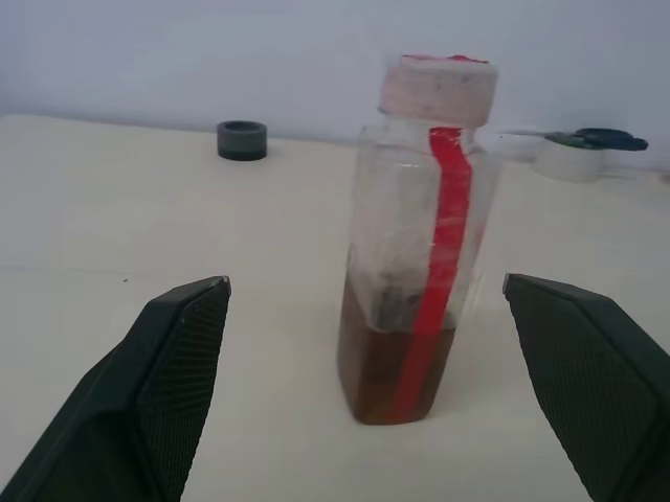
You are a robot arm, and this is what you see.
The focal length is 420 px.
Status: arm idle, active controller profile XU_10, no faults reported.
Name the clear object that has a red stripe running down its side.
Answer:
It is a bottle partly filled with something brown.
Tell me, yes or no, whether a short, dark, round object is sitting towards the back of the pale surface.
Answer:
Yes, a short, dark, round object is there, on the left side.
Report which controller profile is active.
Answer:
The active controller profile is XU_10.
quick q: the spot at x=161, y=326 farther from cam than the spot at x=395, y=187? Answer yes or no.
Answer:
no
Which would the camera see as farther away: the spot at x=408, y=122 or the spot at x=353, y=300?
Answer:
the spot at x=353, y=300
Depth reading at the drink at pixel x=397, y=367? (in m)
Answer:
approx. 0.177 metres
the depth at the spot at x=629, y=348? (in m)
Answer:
approx. 0.064 metres
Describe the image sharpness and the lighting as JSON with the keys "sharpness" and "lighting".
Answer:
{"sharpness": "slightly soft", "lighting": "fairly even indoor light"}
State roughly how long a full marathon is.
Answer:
About 42.2 kilometres
